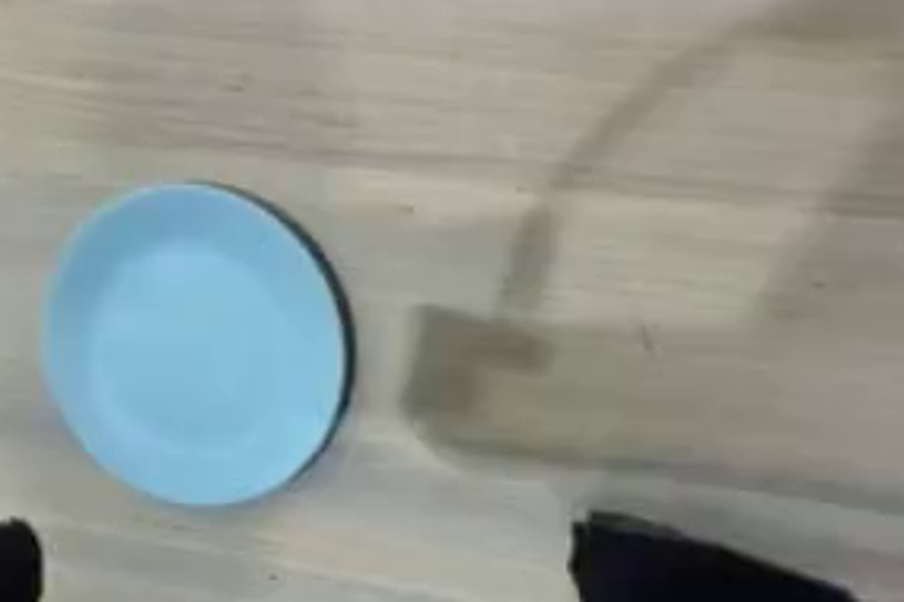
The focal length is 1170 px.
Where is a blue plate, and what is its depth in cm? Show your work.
Location: (195, 345)
Endpoints: (198, 186), (198, 504)
Apparent size = 504 − 186 = 318 px
Actual size ≈ 11.3 cm
Distance from the camera = focal length × actual size / apparent size = 1170 × 11.3 / 318 = 41.6 cm
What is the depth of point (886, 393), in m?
0.35
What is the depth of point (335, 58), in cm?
37.3
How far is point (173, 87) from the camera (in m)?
0.39
